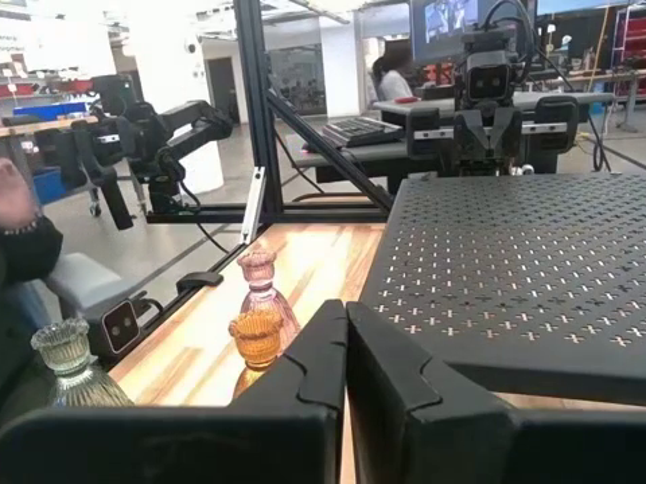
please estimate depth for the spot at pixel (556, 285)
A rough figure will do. The spot at pixel (556, 285) sits about 22 centimeters away.
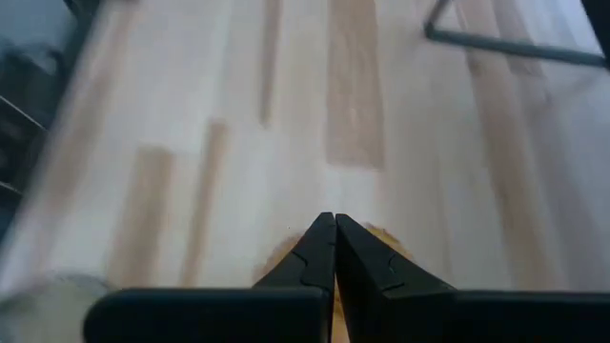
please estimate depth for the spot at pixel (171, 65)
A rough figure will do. The spot at pixel (171, 65) sits about 24 centimeters away.
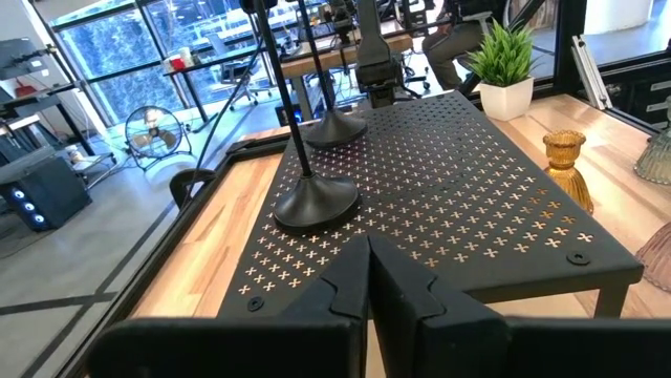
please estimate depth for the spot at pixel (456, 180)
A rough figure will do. The spot at pixel (456, 180) sits about 27 centimeters away.
